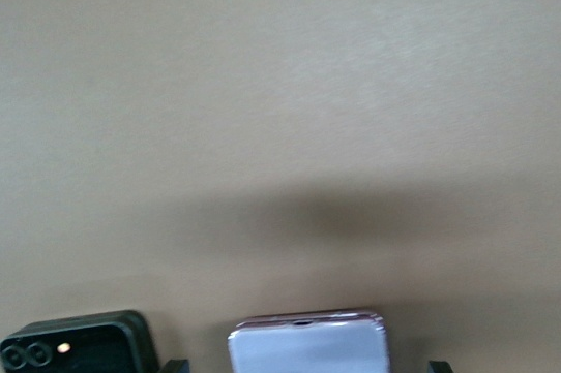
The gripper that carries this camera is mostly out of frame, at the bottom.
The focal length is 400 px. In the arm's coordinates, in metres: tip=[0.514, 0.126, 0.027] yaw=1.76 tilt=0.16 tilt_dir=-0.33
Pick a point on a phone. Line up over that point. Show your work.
Phone: pixel (312, 371)
Going straight down, the gripper lands at: (315, 341)
Offset right in the image ≈ -0.002 m
Offset up in the image ≈ -0.016 m
Image right, in the arm's axes = (cos(yaw), sin(yaw)) = (cos(1.76), sin(1.76)) = (-0.188, 0.982)
Image up, in the arm's axes = (-sin(yaw), cos(yaw)) = (-0.982, -0.188)
Move = offset right * image right + offset up * image up = -0.002 * (-0.188, 0.982) + (-0.016) * (-0.982, -0.188) = (0.016, 0.001) m
Target = tip + move = (0.514, 0.126) + (0.016, 0.001) = (0.530, 0.127) m
Distance to move = sqrt(0.016^2 + 0.001^2) = 0.016 m
Lined up before the move (within 0.02 m)? 0.016 < 0.02, so yes
